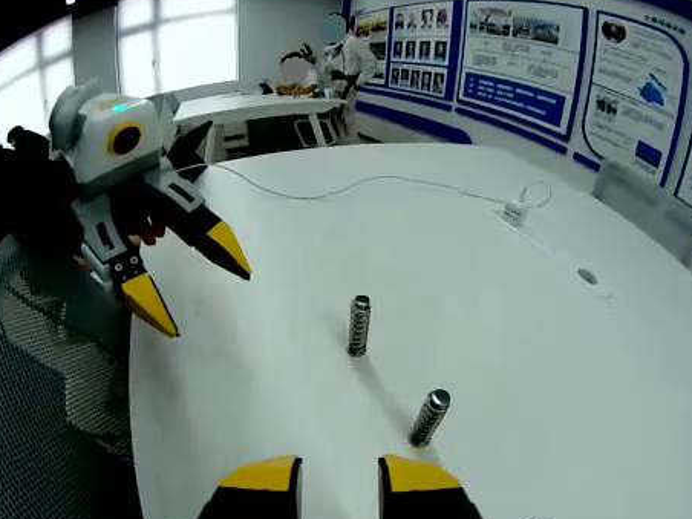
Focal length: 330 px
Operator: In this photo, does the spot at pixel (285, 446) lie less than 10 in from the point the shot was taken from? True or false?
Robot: true
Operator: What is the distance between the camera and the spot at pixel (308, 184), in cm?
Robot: 60.3 cm
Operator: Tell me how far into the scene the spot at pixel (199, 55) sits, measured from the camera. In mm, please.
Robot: 3102 mm
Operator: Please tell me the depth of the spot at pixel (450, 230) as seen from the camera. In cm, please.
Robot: 47.4 cm
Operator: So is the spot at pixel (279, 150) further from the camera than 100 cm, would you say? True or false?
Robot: true
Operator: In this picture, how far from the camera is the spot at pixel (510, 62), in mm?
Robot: 1930 mm
